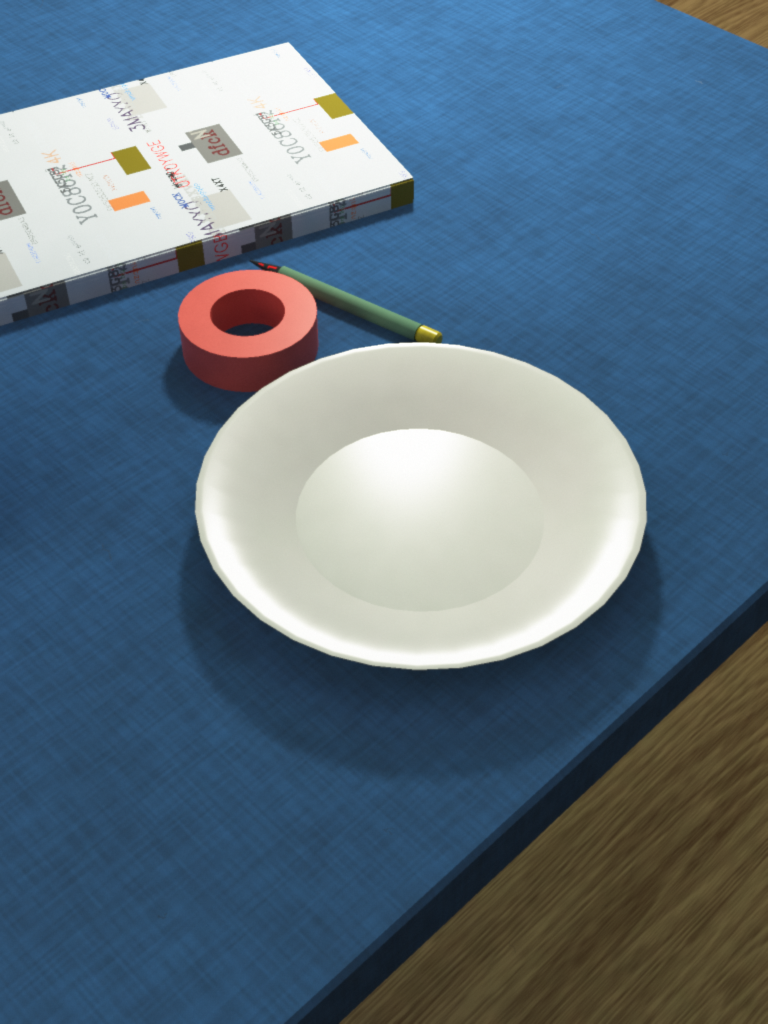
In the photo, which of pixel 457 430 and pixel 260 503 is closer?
pixel 260 503

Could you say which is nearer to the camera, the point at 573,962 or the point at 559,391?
the point at 559,391

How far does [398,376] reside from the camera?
0.569 metres

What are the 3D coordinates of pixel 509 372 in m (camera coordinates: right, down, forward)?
(0.051, -0.057, 0.566)

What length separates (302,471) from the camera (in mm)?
544

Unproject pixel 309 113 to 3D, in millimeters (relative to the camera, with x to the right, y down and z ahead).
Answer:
(-38, -203, 708)

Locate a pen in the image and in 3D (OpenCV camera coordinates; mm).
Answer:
(359, 306), at (-11, -91, 612)

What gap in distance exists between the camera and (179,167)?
0.674 m

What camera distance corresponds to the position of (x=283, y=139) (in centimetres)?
69.1

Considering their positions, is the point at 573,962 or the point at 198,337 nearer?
the point at 198,337

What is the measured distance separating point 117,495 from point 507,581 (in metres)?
0.157

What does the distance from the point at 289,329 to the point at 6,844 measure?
0.804ft

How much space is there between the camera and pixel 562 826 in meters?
1.278

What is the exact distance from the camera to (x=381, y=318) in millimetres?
607

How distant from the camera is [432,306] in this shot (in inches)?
24.51

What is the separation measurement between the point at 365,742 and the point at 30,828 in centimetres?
11.1

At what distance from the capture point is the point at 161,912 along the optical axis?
0.423m

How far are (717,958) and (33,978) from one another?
2.976ft
